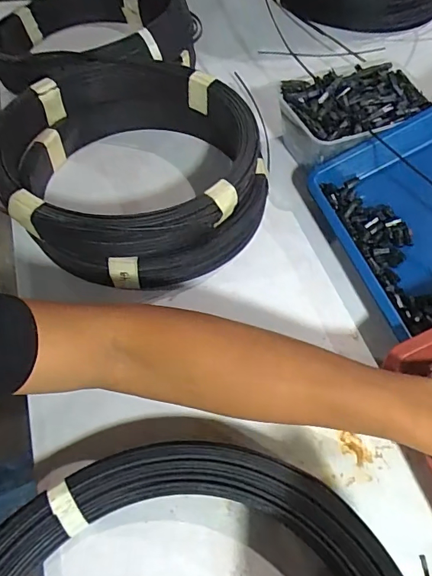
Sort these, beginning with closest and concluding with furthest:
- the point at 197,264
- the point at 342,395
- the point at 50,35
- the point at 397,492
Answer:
the point at 342,395 < the point at 397,492 < the point at 197,264 < the point at 50,35

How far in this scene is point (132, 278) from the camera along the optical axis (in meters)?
0.42

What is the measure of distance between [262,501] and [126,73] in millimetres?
470

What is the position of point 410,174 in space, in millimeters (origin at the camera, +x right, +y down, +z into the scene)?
(212, -124, 484)

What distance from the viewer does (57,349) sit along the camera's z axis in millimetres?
296

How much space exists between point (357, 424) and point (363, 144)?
0.31 meters

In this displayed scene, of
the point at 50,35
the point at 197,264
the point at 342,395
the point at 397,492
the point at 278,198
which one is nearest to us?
the point at 342,395

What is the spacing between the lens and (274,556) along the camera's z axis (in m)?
0.33

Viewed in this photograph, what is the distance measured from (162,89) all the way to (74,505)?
442 mm

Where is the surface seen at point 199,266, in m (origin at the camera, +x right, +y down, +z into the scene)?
(-0.016, -0.021, 0.447)

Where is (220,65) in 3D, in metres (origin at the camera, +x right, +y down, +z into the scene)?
(0.007, -0.338, 0.681)

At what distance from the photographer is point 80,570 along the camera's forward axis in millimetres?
319

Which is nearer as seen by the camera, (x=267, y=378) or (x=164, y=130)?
(x=267, y=378)

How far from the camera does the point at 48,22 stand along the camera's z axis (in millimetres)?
709

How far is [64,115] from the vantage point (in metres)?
0.51

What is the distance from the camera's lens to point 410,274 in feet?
1.47

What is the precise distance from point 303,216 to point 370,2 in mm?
437

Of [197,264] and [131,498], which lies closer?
[131,498]

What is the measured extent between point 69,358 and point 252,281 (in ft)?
0.69

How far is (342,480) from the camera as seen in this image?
1.171 ft

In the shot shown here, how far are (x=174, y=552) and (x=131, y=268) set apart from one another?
9.01 inches

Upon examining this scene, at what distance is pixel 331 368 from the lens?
0.31 metres

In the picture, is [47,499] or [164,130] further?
[164,130]
